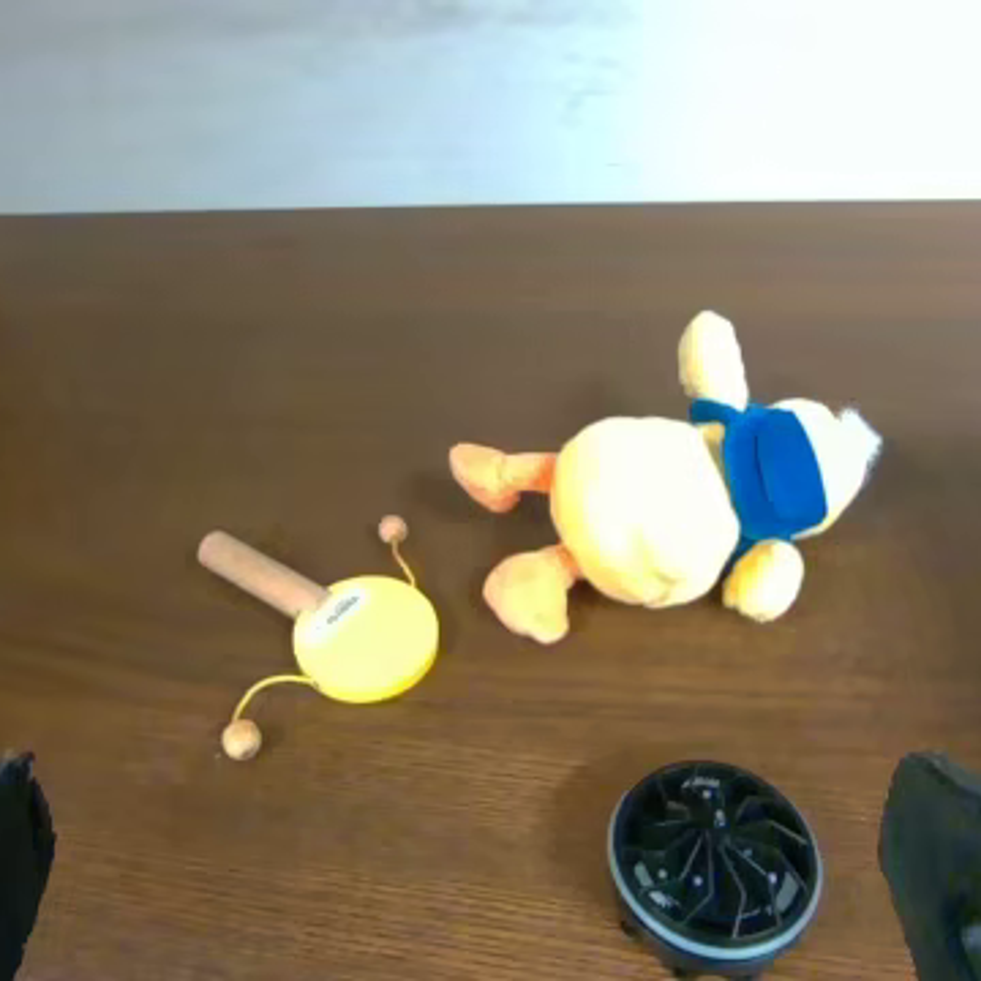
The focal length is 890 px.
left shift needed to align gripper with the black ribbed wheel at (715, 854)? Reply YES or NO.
NO
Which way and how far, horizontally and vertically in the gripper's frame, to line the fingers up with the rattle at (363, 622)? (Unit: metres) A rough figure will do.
Move the gripper 0.04 m left and 0.10 m down.
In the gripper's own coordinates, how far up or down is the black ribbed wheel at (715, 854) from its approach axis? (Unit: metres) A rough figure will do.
Shift 0.10 m down.
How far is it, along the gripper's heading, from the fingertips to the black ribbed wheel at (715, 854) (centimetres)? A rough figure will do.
About 9 cm.
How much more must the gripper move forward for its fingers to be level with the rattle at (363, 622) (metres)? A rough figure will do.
Close to 0.19 m.
